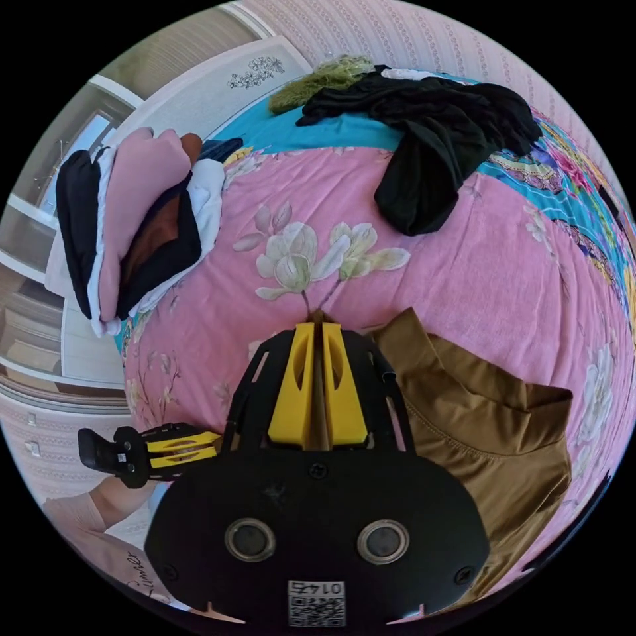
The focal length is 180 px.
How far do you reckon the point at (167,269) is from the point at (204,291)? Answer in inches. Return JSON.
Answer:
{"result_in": 3.4}
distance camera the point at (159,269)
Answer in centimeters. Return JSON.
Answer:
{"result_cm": 21.3}
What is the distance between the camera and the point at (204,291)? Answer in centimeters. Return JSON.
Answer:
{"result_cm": 22.1}
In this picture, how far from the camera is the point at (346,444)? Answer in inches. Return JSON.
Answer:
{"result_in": 2.2}
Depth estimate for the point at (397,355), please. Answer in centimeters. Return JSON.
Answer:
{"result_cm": 11.7}
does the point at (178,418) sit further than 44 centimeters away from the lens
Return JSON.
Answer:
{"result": false}
